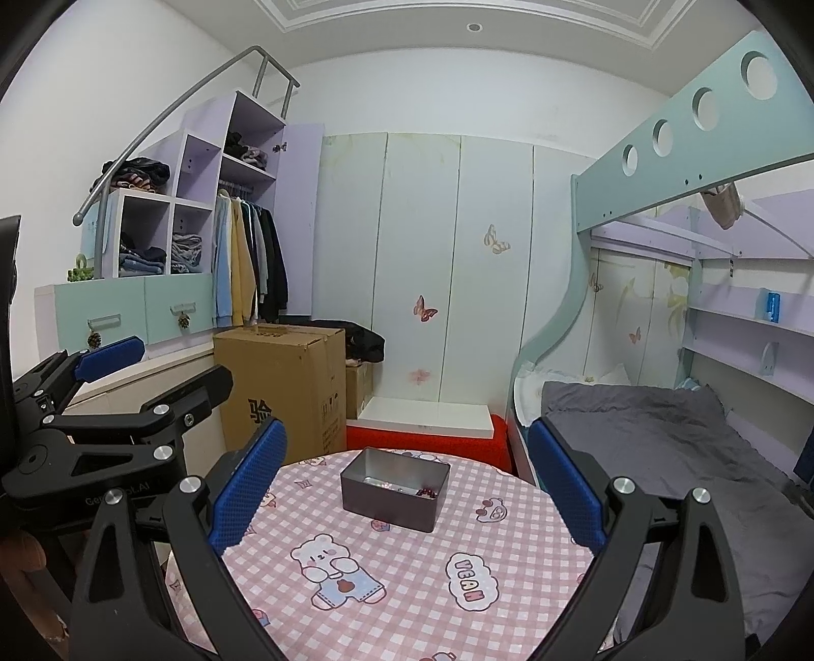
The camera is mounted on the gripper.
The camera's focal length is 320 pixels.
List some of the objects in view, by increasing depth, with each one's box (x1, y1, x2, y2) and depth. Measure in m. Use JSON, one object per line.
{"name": "dark metal box", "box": [340, 447, 450, 533], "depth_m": 0.475}
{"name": "brown cardboard box", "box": [214, 325, 346, 464], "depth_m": 0.976}
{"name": "folded clothes", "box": [171, 233, 202, 274], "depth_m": 1.018}
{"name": "hanging clothes", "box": [211, 194, 232, 327], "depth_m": 1.138}
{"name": "hanging clothes", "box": [231, 199, 256, 326], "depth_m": 1.223}
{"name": "black bag", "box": [296, 320, 385, 363], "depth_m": 1.392}
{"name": "white flat board", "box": [638, 261, 689, 388], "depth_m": 1.403}
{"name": "brown cardboard box", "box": [346, 363, 373, 420], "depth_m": 1.422}
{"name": "white flat board", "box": [585, 251, 656, 385], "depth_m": 1.428}
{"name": "white flat board", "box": [522, 145, 594, 344], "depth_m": 1.432}
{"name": "white flat board", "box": [347, 396, 494, 439], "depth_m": 1.447}
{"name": "white pillow", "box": [513, 362, 631, 427], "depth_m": 1.481}
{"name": "hanging clothes", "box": [259, 209, 288, 323], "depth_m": 1.483}
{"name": "white flat board", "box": [441, 136, 533, 414], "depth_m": 1.484}
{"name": "white flat board", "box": [312, 133, 387, 327], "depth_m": 1.532}
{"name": "white flat board", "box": [372, 134, 460, 402], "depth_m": 1.544}

